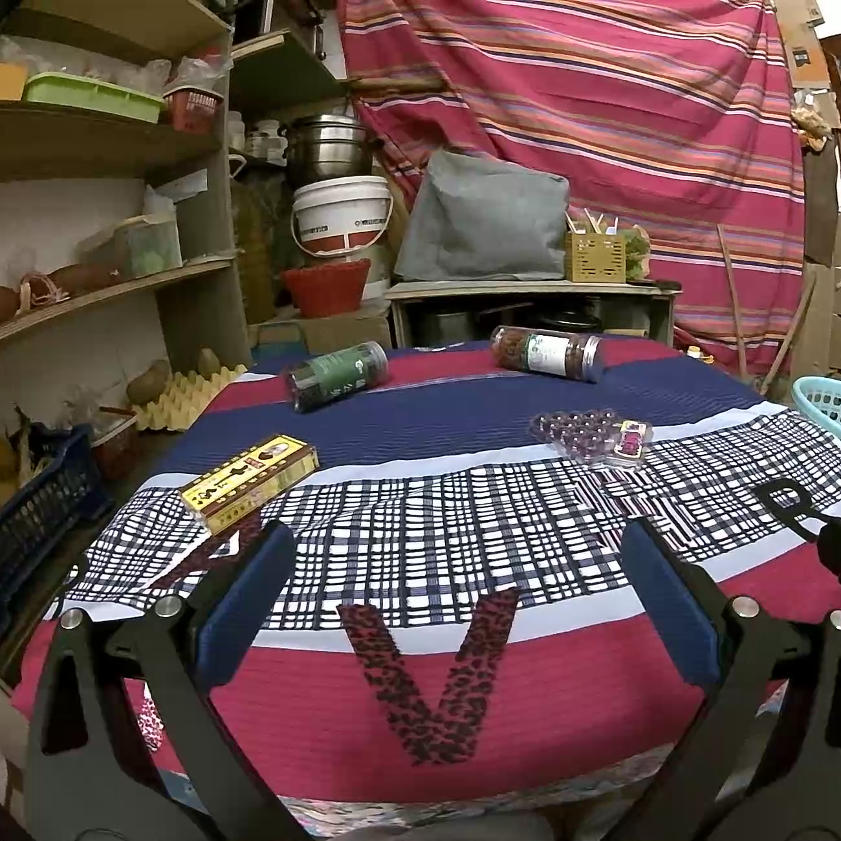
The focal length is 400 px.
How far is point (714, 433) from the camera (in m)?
0.341
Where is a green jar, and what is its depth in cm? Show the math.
Location: (338, 385)
Opposite edges: (329, 354), (345, 397)
Apparent size = √((345 - 329)² + (397 - 354)²) = 46 px
Physical size ≈ 5.8 cm
Depth = focal length × physical size / apparent size = 400 × 5.8 / 46 = 50.4 cm
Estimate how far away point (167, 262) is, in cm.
60.1
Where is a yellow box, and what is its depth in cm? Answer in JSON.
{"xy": [249, 484], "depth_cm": 28.4}
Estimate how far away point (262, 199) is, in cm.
96.3
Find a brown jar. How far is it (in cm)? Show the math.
Location: (548, 354)
Opposite edges: (542, 374), (547, 332)
Apparent size = √((547 - 542)² + (374 - 332)²) = 42 px
Physical size ≈ 5.5 cm
Depth = focal length × physical size / apparent size = 400 × 5.5 / 42 = 52.4 cm
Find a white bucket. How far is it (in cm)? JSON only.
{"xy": [341, 217], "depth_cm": 99.8}
